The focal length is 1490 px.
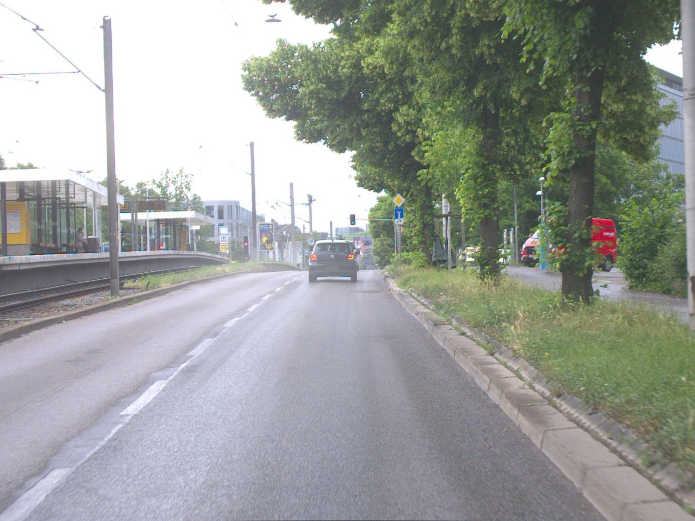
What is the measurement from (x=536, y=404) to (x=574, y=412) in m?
0.74

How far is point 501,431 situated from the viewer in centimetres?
1184

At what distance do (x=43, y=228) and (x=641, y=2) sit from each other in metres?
40.2

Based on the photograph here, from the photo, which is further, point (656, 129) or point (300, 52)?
point (300, 52)

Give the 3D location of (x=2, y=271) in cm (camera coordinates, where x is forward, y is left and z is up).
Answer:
(4004, 929, -29)

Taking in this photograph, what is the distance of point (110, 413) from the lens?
13.1 meters

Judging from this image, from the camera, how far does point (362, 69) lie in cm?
4910

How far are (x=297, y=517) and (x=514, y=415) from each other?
4.84 m

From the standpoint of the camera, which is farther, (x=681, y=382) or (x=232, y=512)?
(x=681, y=382)

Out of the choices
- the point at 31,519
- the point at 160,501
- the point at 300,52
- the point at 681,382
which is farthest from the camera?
the point at 300,52

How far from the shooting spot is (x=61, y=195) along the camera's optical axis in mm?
61044

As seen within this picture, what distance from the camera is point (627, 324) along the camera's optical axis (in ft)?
57.2

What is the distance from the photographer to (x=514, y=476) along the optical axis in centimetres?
979

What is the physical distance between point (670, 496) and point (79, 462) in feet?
14.1

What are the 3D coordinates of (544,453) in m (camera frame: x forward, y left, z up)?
(10.65, -1.40, -1.37)

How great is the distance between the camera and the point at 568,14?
1921 centimetres

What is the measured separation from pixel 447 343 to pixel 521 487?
37.2 ft

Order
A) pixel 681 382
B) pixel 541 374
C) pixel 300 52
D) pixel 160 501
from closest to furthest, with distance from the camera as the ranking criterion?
1. pixel 160 501
2. pixel 681 382
3. pixel 541 374
4. pixel 300 52

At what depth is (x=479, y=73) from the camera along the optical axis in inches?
1186

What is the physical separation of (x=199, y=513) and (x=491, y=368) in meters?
7.25

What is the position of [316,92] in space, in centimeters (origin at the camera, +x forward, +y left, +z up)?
(4965, 103, 556)

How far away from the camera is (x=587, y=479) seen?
29.7 ft

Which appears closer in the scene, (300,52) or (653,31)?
(653,31)
